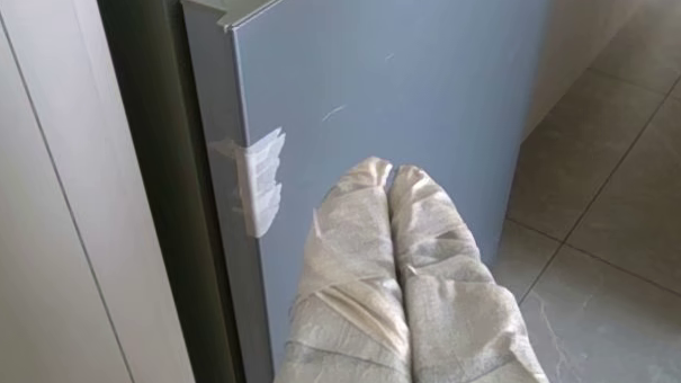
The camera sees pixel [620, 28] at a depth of 196.7cm.
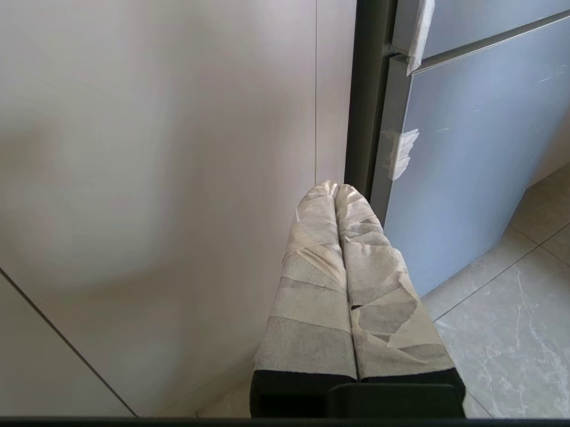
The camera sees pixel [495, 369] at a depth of 100.2cm.
